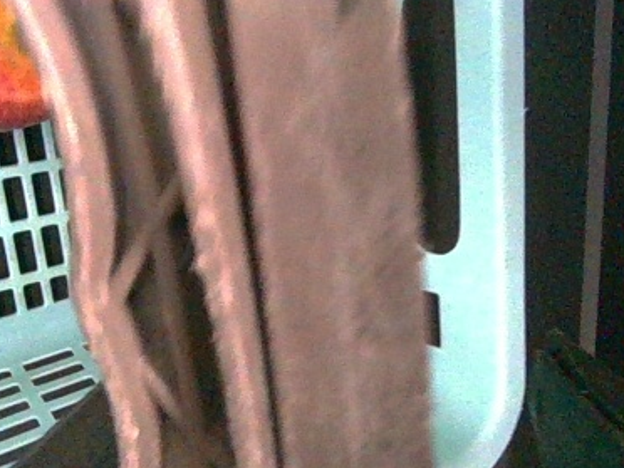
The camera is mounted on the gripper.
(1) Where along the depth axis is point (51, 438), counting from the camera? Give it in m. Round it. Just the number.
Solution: 0.08
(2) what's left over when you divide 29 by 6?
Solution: 5
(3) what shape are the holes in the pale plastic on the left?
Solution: roughly rectangular
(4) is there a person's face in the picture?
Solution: no, there isn't
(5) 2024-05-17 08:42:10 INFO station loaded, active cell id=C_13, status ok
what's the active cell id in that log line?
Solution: C_13
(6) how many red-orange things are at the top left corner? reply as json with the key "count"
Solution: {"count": 1}
